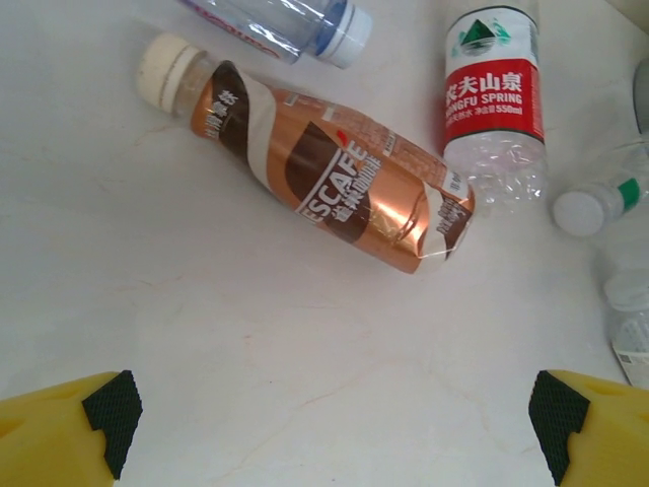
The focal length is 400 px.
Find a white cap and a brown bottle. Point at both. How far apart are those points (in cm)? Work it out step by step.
White cap: pixel (169, 55), depth ≈ 16.6 cm
Brown bottle: pixel (346, 172), depth ≈ 17.3 cm
Offset in the image plane ≈ 8.9 cm
Depth offset = 17.3 − 16.6 = 0.7 cm
Distance = √(offset in the image plane² + depth offset²) = √(8.9² + 0.7²) = 8.9 cm
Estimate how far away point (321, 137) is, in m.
0.171
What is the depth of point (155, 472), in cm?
16.2
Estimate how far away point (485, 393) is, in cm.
25.8
